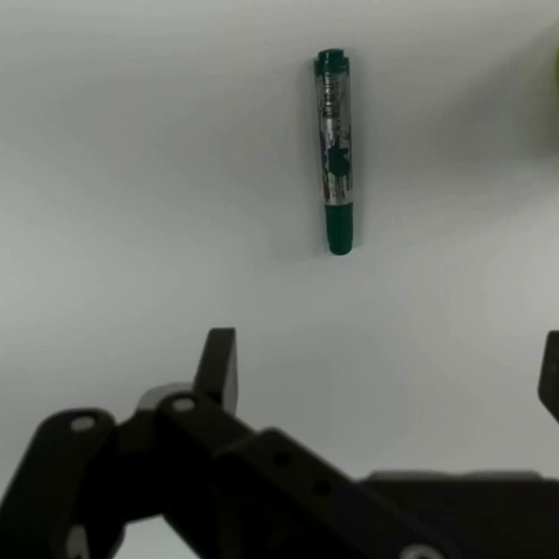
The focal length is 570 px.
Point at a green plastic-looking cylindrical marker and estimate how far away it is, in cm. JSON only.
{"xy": [332, 60], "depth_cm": 30.9}
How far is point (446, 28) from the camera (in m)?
0.320
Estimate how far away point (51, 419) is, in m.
0.109
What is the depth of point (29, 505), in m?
0.088
